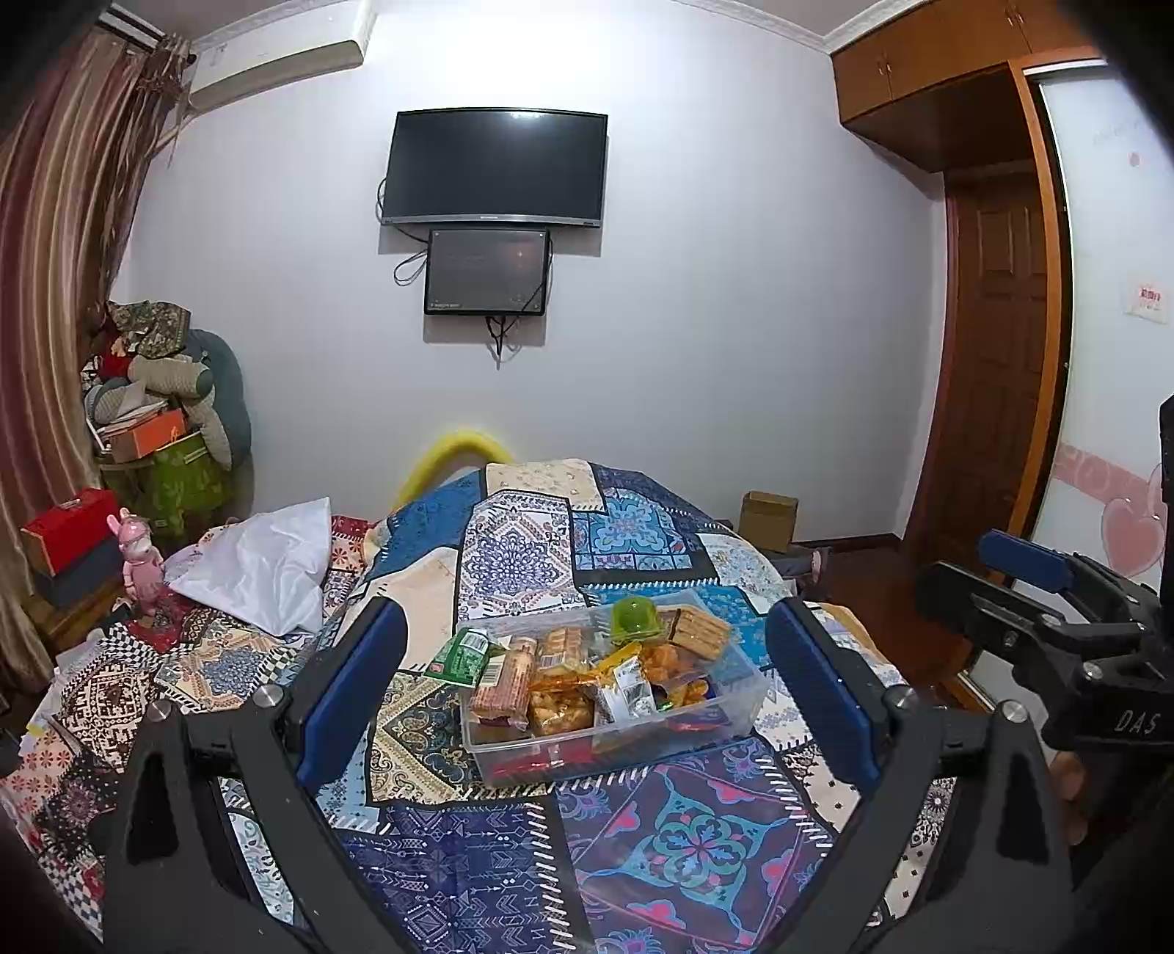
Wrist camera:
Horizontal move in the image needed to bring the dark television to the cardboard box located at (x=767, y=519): right.
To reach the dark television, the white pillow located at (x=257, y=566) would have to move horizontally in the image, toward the right.
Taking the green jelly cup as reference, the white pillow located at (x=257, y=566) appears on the left side in the photo.
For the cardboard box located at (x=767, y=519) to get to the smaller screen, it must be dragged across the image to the left.
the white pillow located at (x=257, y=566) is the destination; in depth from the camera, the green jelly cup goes farther
